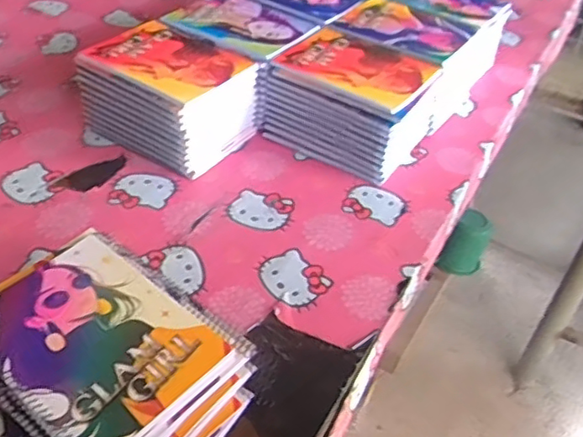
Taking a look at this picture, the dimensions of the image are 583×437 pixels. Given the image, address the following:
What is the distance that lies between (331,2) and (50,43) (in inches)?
20.08

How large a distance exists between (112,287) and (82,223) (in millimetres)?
213

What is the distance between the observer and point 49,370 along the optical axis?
19.46 inches

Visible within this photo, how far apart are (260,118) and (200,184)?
14.9 centimetres

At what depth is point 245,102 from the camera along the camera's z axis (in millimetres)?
894

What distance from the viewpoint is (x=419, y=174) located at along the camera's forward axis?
35.61 inches

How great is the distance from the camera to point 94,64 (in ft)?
2.689

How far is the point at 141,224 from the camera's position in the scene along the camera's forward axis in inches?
30.43

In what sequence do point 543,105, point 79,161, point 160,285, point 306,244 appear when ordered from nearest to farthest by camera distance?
1. point 160,285
2. point 306,244
3. point 79,161
4. point 543,105

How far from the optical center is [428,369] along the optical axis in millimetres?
1688

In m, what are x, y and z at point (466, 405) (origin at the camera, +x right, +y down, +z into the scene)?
(0.485, 0.517, 1.694)

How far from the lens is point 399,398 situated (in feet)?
5.264

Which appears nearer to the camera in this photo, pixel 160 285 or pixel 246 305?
pixel 160 285

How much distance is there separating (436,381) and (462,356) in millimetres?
158

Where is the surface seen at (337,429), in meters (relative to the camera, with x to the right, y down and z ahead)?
(0.046, 0.212, 0.618)

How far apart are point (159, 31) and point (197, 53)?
82 mm

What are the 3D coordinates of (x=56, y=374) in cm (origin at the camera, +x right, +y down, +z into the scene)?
(-18.9, 12.5, 49.3)

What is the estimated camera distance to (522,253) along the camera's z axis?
2296 mm

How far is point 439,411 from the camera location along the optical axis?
1634 millimetres

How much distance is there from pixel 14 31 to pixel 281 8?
511mm

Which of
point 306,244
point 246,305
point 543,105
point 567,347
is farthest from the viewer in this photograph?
point 543,105

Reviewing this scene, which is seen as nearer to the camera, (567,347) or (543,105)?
(567,347)
